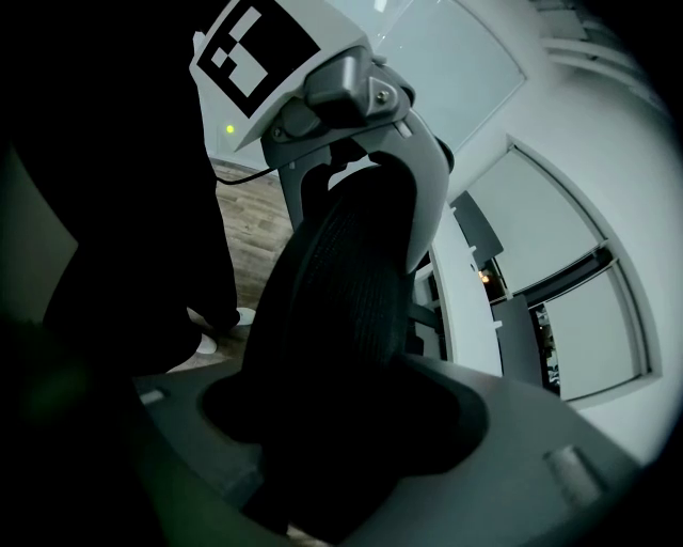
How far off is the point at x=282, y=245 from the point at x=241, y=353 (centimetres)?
Roughly 85.9 centimetres.
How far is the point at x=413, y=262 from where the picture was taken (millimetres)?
Somewhere near 113 millimetres.
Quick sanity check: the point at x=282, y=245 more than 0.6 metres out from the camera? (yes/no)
Yes
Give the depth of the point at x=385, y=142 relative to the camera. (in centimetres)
It's about 6.8 centimetres away.
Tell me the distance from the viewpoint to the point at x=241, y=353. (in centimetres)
About 87.0 centimetres from the camera.
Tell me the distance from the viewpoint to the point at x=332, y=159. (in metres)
The point at x=332, y=159 sits about 0.090 metres away.
